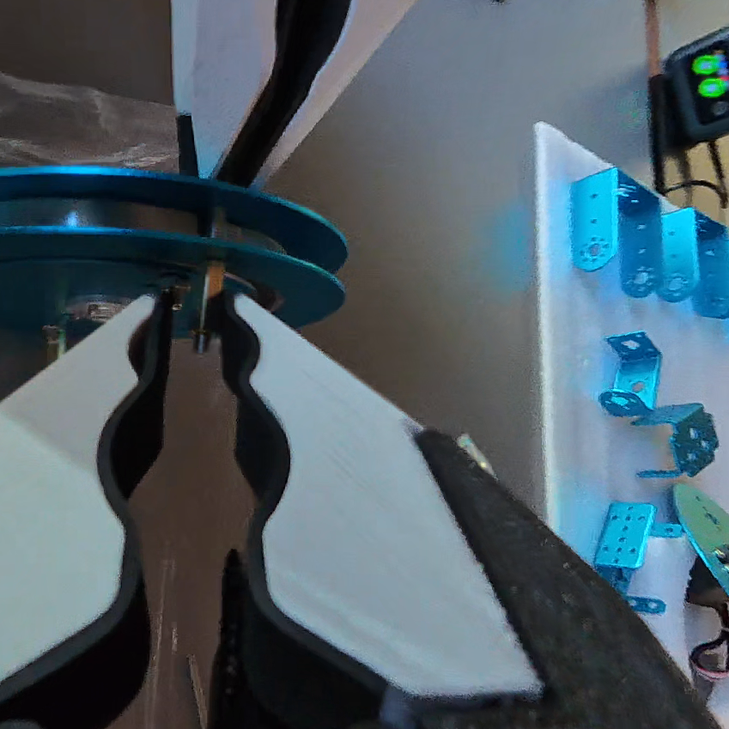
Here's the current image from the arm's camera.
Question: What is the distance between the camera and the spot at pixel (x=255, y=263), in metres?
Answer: 0.138 m

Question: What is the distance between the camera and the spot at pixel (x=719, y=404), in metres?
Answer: 0.581 m

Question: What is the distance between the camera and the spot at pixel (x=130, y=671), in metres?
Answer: 0.071 m

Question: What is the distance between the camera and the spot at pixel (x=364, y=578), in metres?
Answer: 0.076 m

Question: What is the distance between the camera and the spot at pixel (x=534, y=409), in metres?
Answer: 0.419 m

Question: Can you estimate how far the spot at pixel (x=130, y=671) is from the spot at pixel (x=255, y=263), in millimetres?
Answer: 86 mm

